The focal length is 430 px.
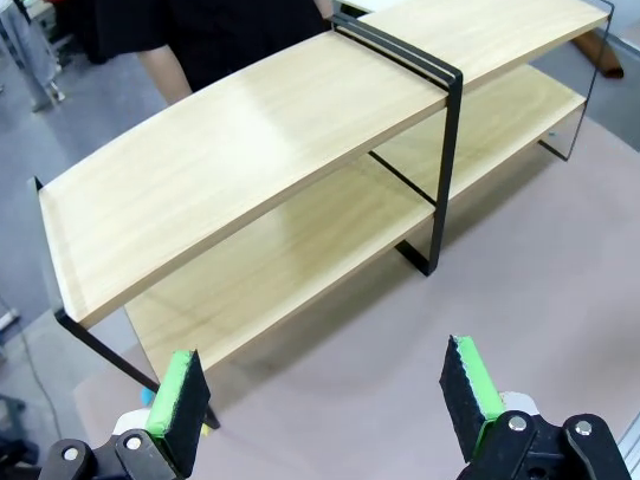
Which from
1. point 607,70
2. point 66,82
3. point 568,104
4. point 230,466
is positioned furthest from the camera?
point 66,82

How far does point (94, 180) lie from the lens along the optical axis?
0.391 metres

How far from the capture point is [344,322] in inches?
25.14

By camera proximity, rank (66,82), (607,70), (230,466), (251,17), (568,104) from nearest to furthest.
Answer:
(230,466) < (568,104) < (251,17) < (607,70) < (66,82)

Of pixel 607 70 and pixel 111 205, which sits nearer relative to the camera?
pixel 111 205

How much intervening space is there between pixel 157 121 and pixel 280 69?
14.7 cm

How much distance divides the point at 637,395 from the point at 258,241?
0.606m

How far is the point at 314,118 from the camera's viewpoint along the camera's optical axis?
39.4 centimetres

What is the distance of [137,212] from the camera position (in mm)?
355

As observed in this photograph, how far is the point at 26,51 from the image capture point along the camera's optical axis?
2.616 metres

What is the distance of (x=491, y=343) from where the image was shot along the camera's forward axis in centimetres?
58.4

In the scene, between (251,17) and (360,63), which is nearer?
(360,63)

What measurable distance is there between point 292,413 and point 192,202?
353 millimetres

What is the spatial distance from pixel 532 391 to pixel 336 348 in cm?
29.6

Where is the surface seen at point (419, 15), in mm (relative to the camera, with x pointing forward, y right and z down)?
(501, 130, -294)

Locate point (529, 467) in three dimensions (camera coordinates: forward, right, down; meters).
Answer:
(0.085, 0.051, 0.055)

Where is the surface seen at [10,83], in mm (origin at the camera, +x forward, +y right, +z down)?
(3677, -3456, -1763)

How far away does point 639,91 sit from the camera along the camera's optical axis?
6.900 ft

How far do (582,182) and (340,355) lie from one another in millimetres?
577

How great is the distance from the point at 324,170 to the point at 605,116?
2392mm

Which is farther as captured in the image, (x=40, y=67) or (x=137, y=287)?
(x=40, y=67)

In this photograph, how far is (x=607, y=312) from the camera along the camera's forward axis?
0.577 m

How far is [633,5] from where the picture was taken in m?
1.833
